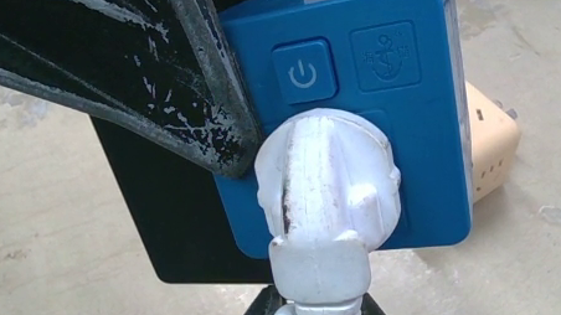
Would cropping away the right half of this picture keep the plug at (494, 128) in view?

No

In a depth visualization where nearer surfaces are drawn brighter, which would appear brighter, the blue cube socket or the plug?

The blue cube socket

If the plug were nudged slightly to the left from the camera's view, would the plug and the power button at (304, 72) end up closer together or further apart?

Closer together

